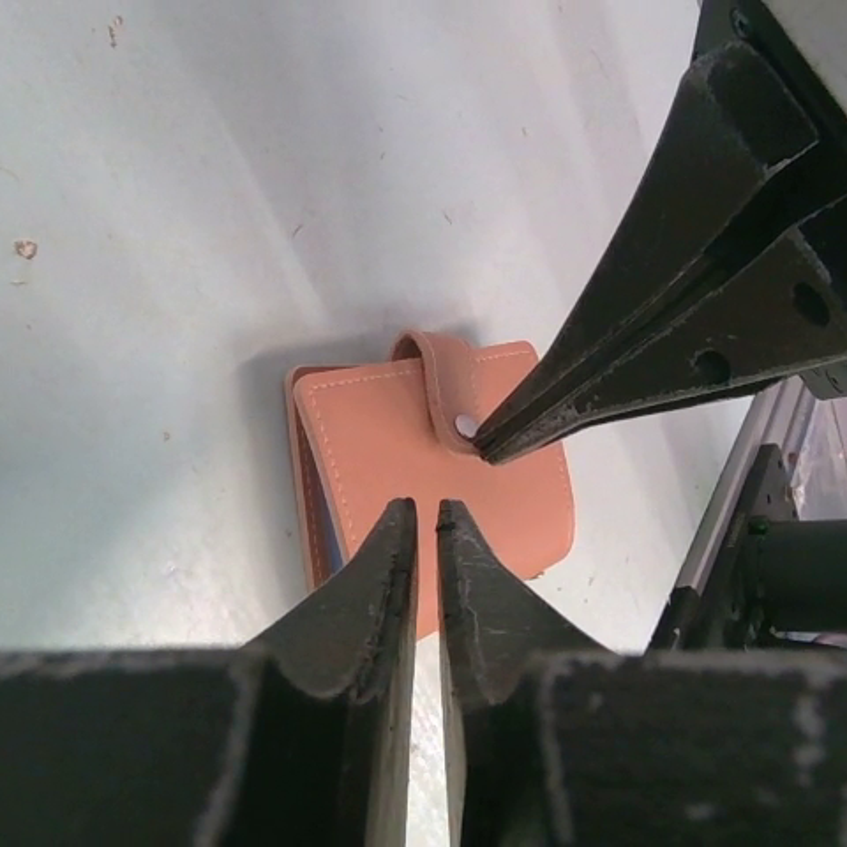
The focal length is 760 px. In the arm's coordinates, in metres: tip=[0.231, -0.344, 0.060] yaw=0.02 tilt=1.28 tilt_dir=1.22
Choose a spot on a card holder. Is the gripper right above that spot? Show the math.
Card holder: at (382, 449)
Going straight down, the gripper lands at: (254, 532)
Offset right in the picture ≈ 0.023 m
Offset up in the picture ≈ 0.022 m
Picture right, in the arm's axes = (cos(yaw), sin(yaw)) = (cos(0.02), sin(0.02)) = (1.000, 0.020)
Picture up, in the arm's axes = (-sin(yaw), cos(yaw)) = (-0.020, 1.000)
Move = offset right × picture right + offset up × picture up = 0.023 × (1.000, 0.020) + 0.022 × (-0.020, 1.000) = (0.023, 0.022) m
Goal = tip + move = (0.231, -0.344) + (0.023, 0.022) = (0.254, -0.322) m
Distance to move = √(0.023² + 0.022²) = 0.032 m
Lined up (within 0.02 m)? 0.032 ≥ 0.02, so no
